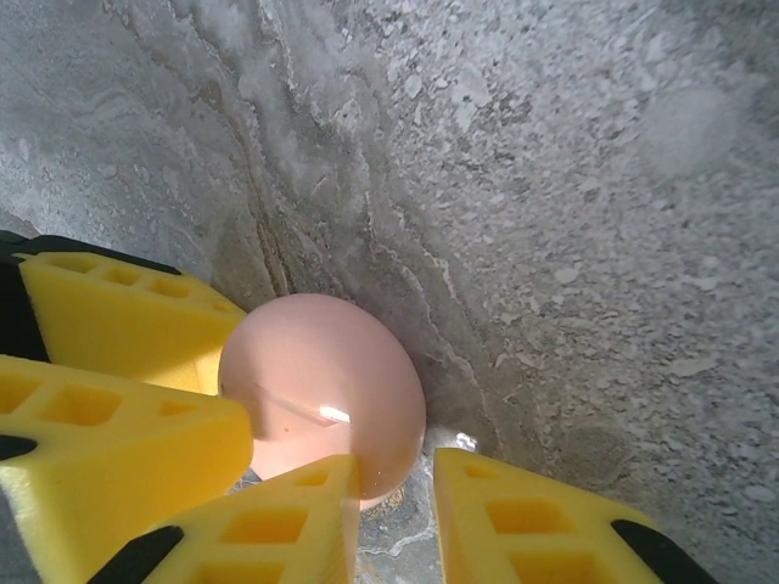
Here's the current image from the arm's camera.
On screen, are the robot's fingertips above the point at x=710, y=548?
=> Yes.
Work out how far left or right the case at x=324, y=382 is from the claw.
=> Left 1.4 cm.
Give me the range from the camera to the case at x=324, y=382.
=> 9.3 cm.
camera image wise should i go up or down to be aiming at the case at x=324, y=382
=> Up.
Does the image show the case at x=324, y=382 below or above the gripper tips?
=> Above.
